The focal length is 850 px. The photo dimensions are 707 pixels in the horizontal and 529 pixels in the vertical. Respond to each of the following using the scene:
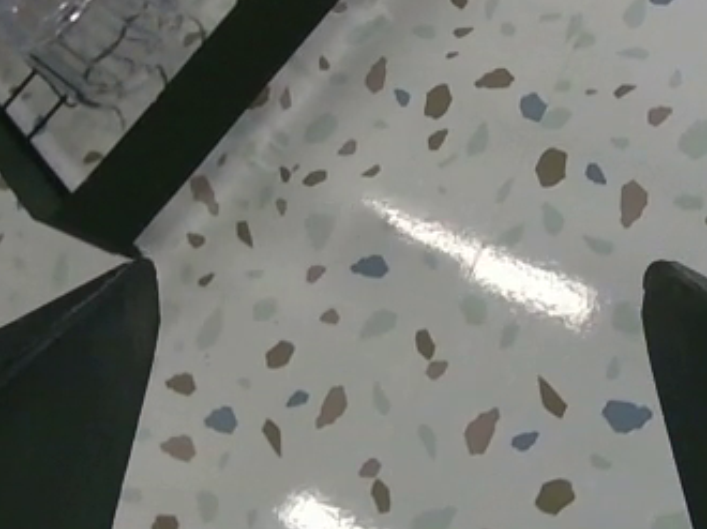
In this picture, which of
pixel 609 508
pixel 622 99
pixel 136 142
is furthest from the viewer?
pixel 136 142

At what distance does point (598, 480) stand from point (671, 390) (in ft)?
0.691

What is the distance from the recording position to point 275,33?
0.417 m

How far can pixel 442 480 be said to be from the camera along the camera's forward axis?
0.359 metres

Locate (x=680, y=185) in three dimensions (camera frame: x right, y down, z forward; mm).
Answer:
(138, -33, 346)

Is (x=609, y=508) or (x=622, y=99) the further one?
(x=622, y=99)

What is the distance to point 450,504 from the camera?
35.4cm

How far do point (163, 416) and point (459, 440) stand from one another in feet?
0.514

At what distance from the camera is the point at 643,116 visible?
36.1 cm

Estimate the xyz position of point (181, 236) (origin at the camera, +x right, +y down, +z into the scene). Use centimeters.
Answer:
(-9.3, -1.6, 46.3)

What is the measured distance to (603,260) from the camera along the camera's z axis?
0.352 m

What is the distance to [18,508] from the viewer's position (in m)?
0.102

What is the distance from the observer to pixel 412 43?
1.412 feet

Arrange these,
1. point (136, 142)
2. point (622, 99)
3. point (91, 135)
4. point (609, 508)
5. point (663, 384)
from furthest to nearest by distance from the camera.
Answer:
1. point (91, 135)
2. point (136, 142)
3. point (622, 99)
4. point (609, 508)
5. point (663, 384)

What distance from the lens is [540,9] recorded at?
1.316 ft

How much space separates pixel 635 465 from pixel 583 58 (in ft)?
0.599

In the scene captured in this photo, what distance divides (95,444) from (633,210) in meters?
0.279

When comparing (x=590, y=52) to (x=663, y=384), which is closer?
(x=663, y=384)

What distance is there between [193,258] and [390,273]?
0.384 feet

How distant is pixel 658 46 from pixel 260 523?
0.919 ft

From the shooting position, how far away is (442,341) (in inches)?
14.82

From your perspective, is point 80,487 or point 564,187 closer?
point 80,487

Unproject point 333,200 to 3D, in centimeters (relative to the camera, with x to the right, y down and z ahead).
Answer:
(-1.0, -3.3, 42.5)
